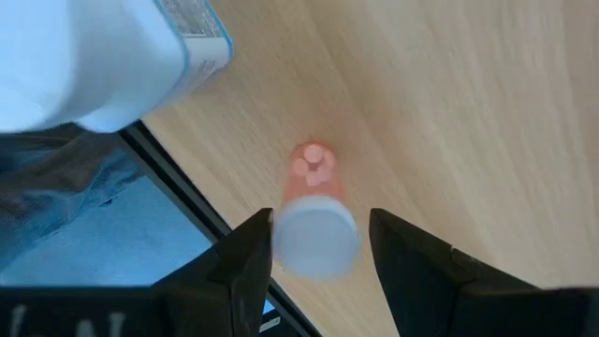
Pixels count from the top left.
Need the left-right offset of the small pink bottle at (314, 211) wrt the fingertips. [cm]

0.6 left

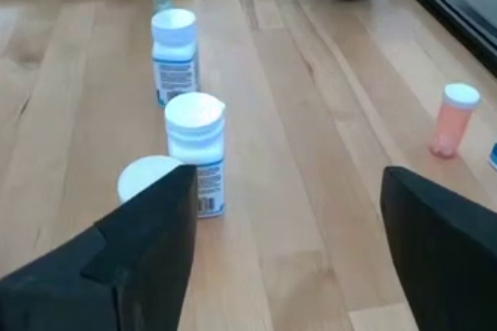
Need the left-right offset of the white bottles wrt the fingertips. [cm]

4.3 left

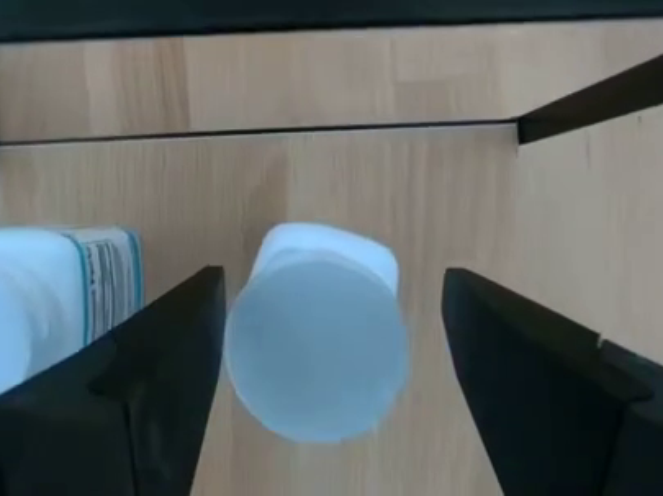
Need the left-right offset of the white bottle at (313, 336) wrt the fingertips. [cm]

0.6 left

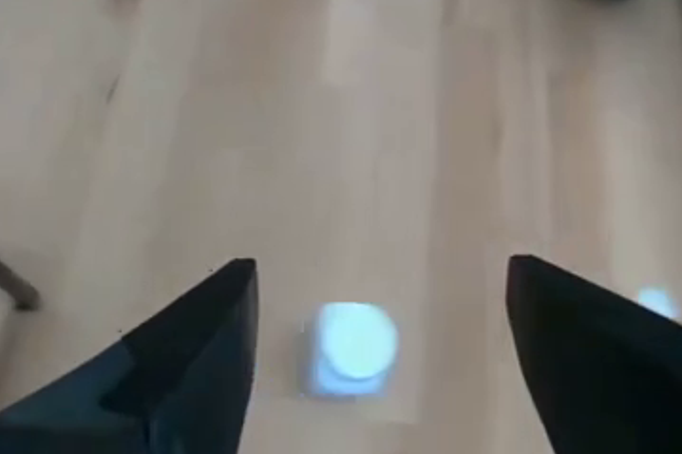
Need the left-right offset of the white bottle wrt the fingertips. [cm]

0.4 left

